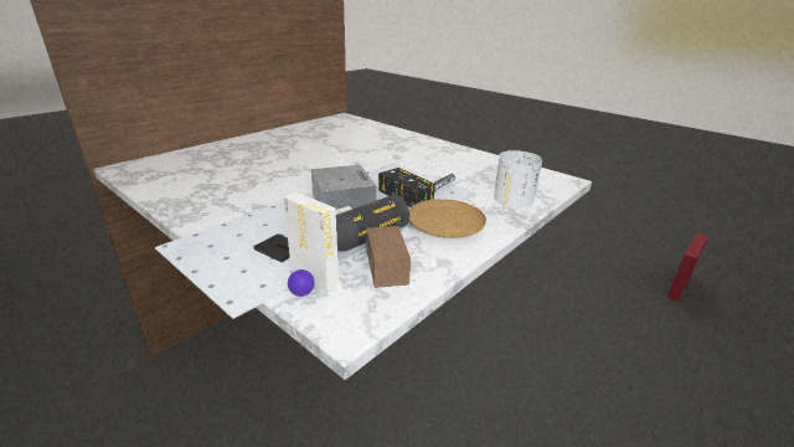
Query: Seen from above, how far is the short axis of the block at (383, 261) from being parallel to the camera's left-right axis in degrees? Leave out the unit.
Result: 11
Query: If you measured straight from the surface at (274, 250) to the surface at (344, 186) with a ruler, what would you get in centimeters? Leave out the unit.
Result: 20.9
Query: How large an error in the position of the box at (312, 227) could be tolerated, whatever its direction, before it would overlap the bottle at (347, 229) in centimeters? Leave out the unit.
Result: 1.2
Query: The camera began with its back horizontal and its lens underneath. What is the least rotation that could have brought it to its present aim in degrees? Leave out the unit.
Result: 62
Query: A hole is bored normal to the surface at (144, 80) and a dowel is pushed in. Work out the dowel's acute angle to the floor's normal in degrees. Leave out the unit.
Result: 90
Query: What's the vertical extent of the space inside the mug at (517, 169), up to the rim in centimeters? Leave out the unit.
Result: 10.0
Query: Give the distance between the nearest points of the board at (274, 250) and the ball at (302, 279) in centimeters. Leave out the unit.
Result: 7.8
